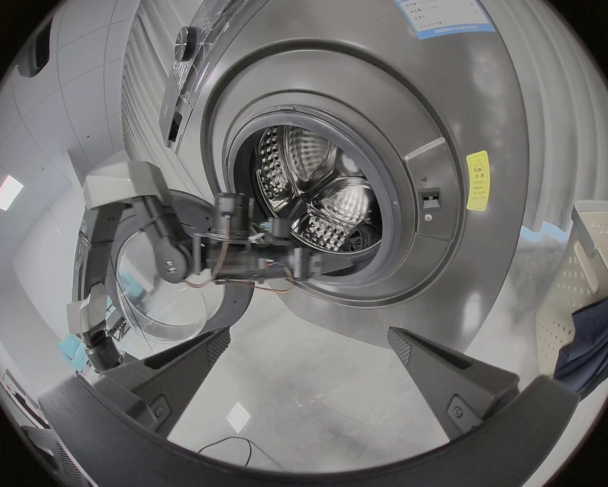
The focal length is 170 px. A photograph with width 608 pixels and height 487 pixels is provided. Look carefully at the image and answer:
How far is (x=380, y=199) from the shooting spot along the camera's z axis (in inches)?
6.90

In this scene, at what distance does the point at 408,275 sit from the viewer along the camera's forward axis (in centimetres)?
22.5

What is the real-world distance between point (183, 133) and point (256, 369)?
2.600ft

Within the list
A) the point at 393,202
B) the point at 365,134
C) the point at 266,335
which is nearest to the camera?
the point at 365,134

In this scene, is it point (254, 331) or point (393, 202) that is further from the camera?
point (254, 331)

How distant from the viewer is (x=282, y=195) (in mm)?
615

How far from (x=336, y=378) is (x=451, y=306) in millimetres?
411

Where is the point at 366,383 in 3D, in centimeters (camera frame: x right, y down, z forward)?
(17.7, 39.9, 38.1)

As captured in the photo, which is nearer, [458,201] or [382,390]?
[458,201]

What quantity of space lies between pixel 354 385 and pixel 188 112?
760 mm

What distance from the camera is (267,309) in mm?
823

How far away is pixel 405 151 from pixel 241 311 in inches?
20.62

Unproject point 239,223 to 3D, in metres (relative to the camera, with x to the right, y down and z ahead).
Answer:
(-0.090, -0.028, 0.226)

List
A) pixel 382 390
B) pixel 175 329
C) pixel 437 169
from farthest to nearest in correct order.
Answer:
pixel 175 329, pixel 382 390, pixel 437 169

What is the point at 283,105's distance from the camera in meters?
0.160

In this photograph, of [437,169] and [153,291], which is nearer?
[437,169]

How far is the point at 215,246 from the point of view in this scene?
0.721ft

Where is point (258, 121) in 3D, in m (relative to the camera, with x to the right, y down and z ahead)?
(-0.059, -0.157, 0.186)

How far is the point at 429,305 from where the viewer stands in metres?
0.228

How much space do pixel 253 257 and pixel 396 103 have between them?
9.36 inches

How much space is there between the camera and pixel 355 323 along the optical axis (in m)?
0.418

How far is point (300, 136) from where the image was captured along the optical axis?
0.501 m

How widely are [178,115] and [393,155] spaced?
1.292 feet
